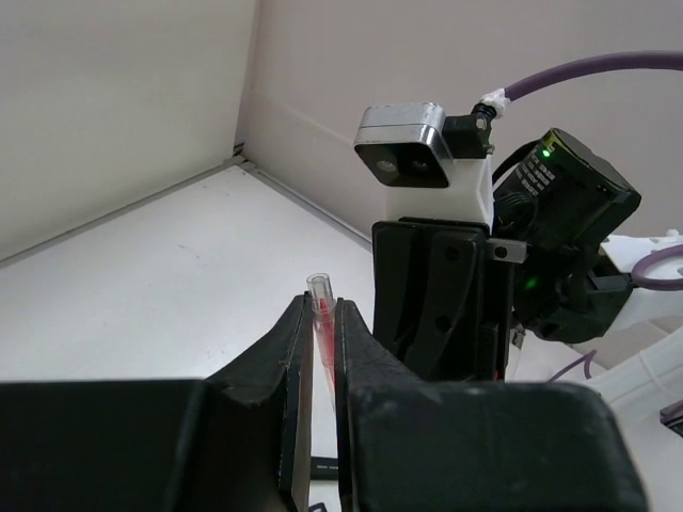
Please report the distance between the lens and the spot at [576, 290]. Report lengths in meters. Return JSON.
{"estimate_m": 0.262}
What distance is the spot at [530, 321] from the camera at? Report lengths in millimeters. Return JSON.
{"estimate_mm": 289}
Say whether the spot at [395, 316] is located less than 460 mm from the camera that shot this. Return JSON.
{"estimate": true}
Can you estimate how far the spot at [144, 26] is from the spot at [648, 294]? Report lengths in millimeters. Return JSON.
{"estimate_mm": 664}
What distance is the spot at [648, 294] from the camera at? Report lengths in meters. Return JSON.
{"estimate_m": 0.297}
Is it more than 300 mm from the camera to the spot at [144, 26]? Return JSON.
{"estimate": true}
